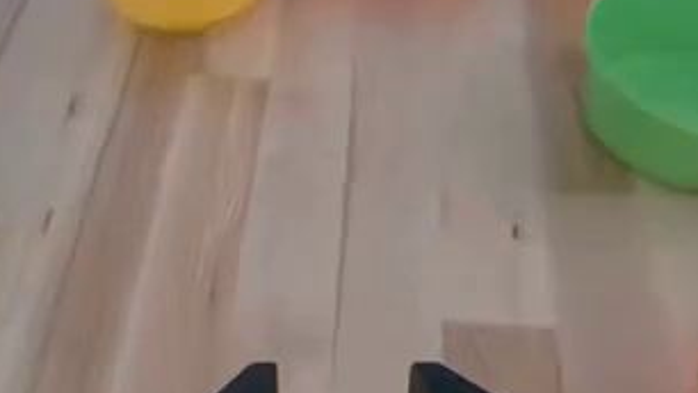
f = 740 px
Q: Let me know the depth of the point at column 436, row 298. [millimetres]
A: About 313 mm.
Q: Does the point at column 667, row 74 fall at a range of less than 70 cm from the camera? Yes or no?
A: Yes.
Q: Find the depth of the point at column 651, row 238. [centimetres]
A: About 33.7 cm.
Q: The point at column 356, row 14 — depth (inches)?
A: About 17.3 in.
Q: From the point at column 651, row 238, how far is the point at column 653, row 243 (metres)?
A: About 0.003 m.
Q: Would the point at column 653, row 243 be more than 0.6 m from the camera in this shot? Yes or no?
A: No.
